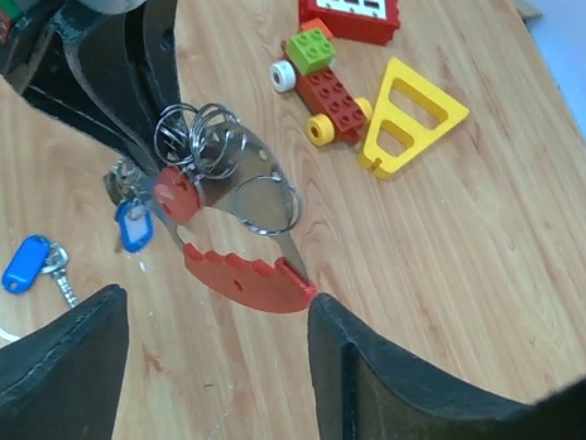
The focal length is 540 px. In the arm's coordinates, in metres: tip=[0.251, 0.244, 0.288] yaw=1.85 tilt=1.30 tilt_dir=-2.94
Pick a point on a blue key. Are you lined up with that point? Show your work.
Blue key: pixel (33, 250)
Where the gripper would land if it went straight down: (141, 405)
Gap right in the image ≈ -0.088 m
Gap up in the image ≈ 0.110 m
Image right, in the arm's axes = (cos(yaw), sin(yaw)) = (cos(1.85), sin(1.85)) = (-0.276, 0.961)
Image up, in the arm's axes = (-sin(yaw), cos(yaw)) = (-0.961, -0.276)
Move = gap right × image right + gap up × image up = -0.088 × (-0.276, 0.961) + 0.110 × (-0.961, -0.276) = (-0.081, -0.115) m
Target = tip + move = (0.251, 0.244) + (-0.081, -0.115) = (0.170, 0.129) m
Length of the move = √((-0.081)² + (-0.115)²) = 0.141 m
Lined up (within 0.02 m)? 0.141 ≥ 0.02, so no
